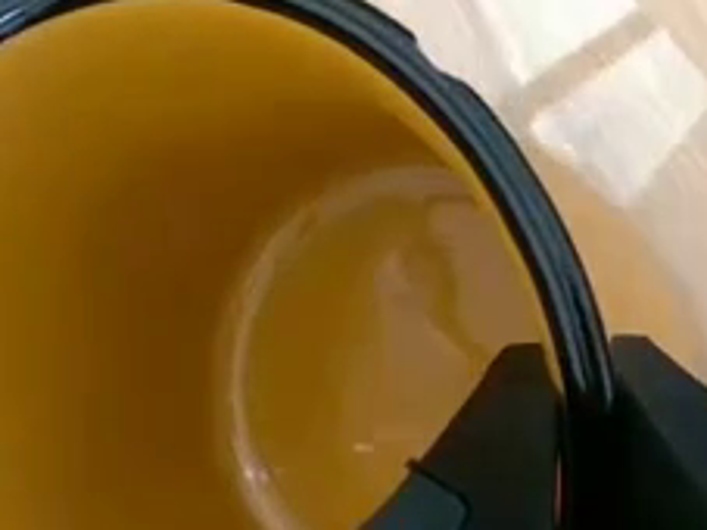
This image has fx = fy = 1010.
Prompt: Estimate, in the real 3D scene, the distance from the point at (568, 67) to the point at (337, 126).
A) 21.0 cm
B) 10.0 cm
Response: B

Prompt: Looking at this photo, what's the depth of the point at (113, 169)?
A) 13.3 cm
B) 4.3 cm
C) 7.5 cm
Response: A

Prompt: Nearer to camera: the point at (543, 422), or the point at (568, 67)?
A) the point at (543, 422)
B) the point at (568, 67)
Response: A

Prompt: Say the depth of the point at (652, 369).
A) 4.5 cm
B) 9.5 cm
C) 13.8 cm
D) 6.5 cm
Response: B

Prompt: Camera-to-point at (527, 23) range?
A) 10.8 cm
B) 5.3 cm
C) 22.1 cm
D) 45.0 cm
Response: C

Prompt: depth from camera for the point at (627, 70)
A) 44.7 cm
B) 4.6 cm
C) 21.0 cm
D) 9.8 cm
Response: C

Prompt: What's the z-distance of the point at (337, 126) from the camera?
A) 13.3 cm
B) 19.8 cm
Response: A

